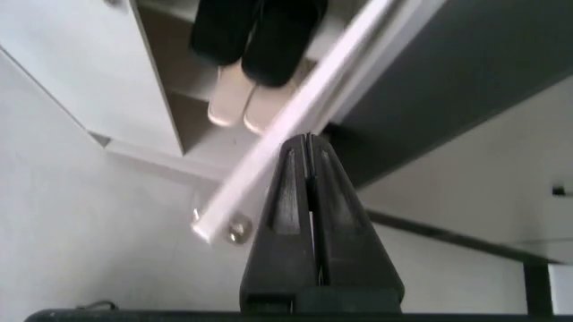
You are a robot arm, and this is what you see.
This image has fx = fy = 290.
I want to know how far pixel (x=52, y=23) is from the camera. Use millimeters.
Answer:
approx. 432 mm
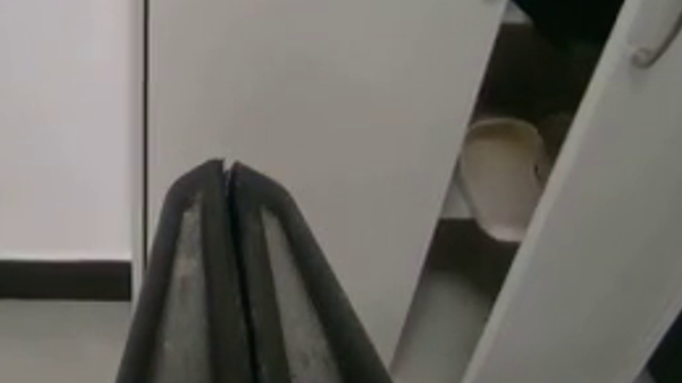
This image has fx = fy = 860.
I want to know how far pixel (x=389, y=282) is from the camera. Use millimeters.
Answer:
approx. 769 mm
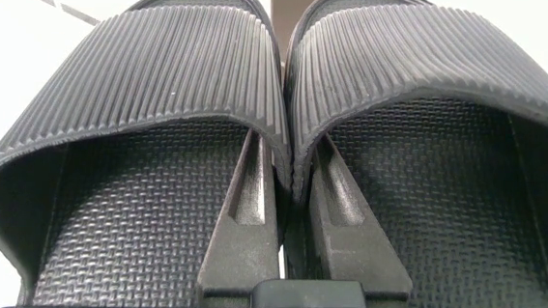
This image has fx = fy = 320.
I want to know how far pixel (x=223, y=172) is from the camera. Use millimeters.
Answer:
approx. 147 mm
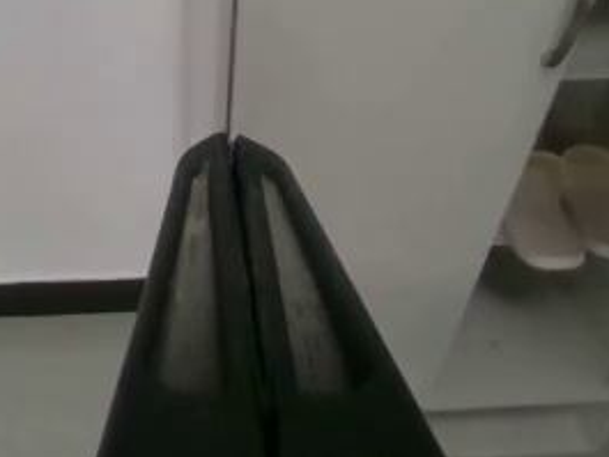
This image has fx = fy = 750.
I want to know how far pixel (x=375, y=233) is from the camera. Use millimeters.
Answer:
approx. 639 mm
